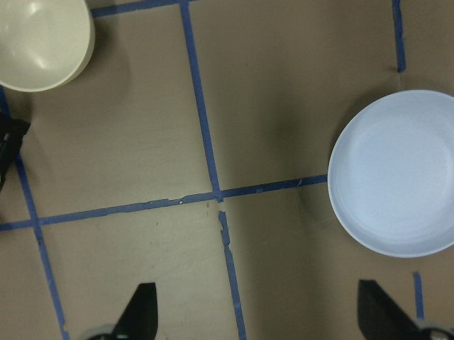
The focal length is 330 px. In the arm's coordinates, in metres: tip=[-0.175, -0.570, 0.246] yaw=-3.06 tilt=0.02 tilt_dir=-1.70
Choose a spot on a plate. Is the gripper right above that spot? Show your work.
Plate: at (391, 170)
Spot straight below the gripper: (239, 196)
Gap right in the image ~ 0.189 m
Gap up in the image ~ 0.031 m
Image right, in the arm's axes = (cos(yaw), sin(yaw)) = (cos(-3.06), sin(-3.06)) = (-0.997, -0.082)
Image up, in the arm's axes = (-sin(yaw), cos(yaw)) = (0.082, -0.997)
Move = gap right * image right + gap up * image up = 0.189 * (-0.997, -0.082) + 0.031 * (0.082, -0.997) = (-0.186, -0.046) m
New position = tip + move = (-0.175, -0.570) + (-0.186, -0.046) = (-0.361, -0.616) m
Distance to move = sqrt((-0.186)**2 + (-0.046)**2) = 0.192 m
Lined up (within 0.02 m)? 0.192 >= 0.02, so no
